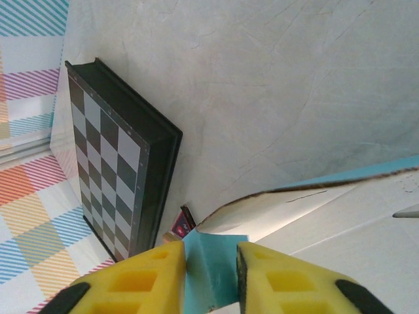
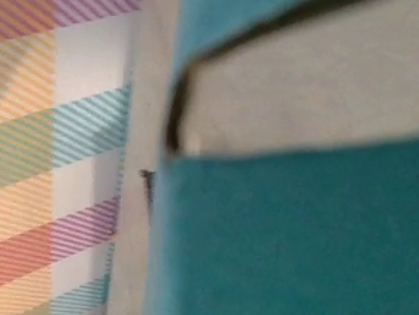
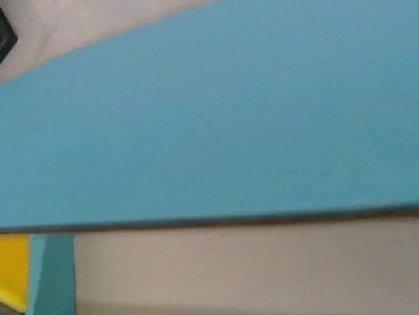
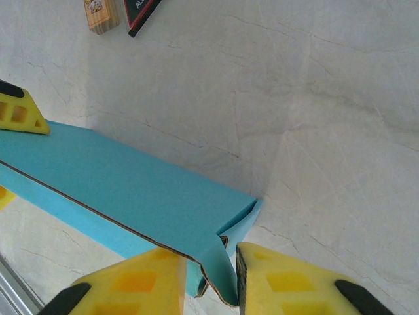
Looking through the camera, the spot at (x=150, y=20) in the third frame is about 9.7 inches away.
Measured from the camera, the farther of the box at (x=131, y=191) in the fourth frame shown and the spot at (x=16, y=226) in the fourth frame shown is the spot at (x=16, y=226) in the fourth frame shown.
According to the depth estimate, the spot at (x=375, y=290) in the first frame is 7.4 inches from the camera.
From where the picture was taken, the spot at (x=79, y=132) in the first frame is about 14.8 inches away.
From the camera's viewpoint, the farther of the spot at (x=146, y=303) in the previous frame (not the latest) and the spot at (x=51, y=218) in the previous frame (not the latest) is the spot at (x=146, y=303) in the previous frame (not the latest).
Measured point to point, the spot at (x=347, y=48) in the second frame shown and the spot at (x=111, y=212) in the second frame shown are 17.4 inches apart.
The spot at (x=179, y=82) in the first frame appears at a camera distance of 9.9 inches.
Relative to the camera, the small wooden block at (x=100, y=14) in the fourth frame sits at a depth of 10.3 inches.
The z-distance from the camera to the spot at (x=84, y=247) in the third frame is 9.4 inches.
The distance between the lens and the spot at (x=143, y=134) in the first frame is 10.3 inches.
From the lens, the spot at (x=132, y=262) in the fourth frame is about 3.0 inches away.
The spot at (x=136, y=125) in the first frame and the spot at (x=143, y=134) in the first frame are 0.6 inches apart.
